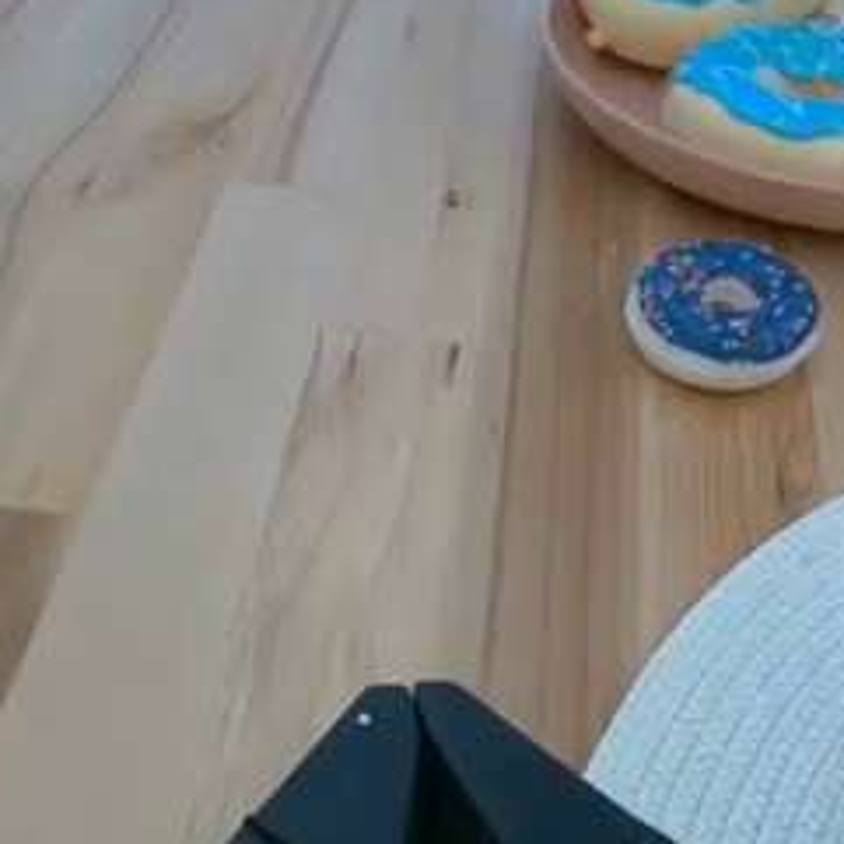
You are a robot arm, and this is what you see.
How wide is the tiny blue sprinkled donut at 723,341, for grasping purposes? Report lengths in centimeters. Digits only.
4.8
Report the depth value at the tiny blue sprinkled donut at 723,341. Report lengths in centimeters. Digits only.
28.4
